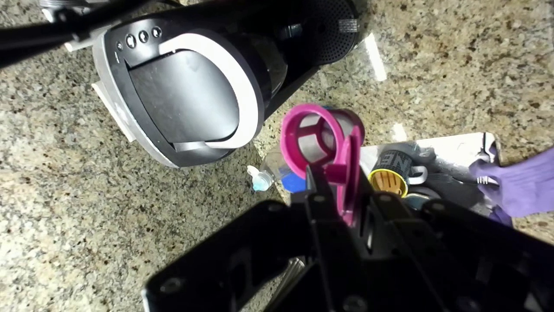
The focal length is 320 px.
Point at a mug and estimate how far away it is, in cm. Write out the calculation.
Location: (391, 177)
Edge pixels: (375, 164), (415, 184)
Span in pixels = sqrt((415 - 375)**2 + (184 - 164)**2) = 45 px
Actual span ~ 10.0 cm
Depth = focal length * actual span / span in pixels = 320 * 10.0 / 45 = 71.1 cm
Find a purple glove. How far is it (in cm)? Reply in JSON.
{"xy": [524, 194], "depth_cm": 51.3}
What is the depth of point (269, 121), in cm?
74.8
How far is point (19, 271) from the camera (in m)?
0.454
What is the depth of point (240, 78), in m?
0.296
